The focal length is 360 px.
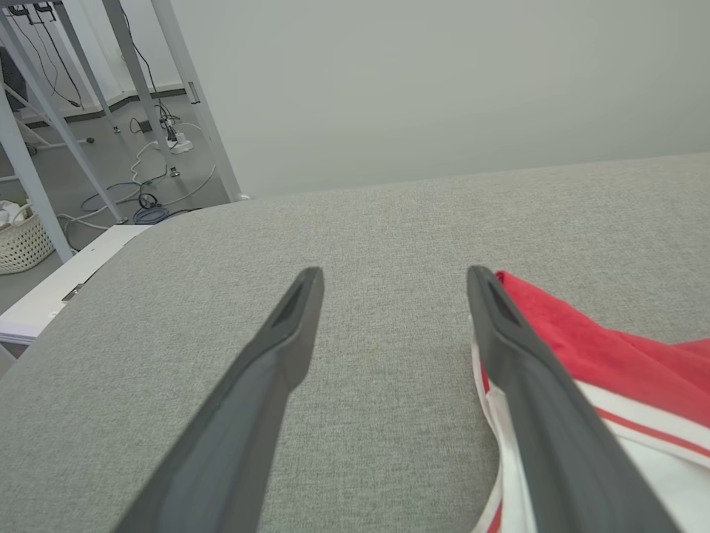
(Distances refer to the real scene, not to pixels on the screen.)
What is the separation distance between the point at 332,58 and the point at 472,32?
8.59 inches

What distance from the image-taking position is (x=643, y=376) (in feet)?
0.563

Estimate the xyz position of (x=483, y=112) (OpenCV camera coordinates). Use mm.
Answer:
(219, -262, 589)

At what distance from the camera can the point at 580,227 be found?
29.2 cm

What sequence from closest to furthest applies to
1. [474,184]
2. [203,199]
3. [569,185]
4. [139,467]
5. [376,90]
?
[139,467]
[569,185]
[474,184]
[376,90]
[203,199]

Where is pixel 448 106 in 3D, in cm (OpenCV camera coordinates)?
(15.8, -26.9, 58.7)

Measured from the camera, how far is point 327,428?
0.671 ft

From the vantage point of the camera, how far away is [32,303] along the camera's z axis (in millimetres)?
700

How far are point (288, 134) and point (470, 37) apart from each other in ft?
1.103

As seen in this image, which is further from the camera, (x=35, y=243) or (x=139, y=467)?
(x=35, y=243)

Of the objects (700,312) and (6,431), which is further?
(6,431)

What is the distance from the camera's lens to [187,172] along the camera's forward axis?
1597mm

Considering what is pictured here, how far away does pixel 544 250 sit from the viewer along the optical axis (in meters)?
0.278

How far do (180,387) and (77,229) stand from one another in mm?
1391

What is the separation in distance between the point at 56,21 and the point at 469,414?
9.754 ft

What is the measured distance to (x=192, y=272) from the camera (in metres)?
0.347

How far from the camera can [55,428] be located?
24.1cm

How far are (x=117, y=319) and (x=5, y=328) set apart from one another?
1.793 ft

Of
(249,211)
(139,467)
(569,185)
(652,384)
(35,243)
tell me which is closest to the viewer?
(652,384)

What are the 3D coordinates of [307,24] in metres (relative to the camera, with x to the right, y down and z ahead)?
(-0.071, -0.363, 0.528)

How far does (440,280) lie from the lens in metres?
0.272

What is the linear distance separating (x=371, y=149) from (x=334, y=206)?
0.291 meters

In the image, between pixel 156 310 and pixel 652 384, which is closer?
pixel 652 384
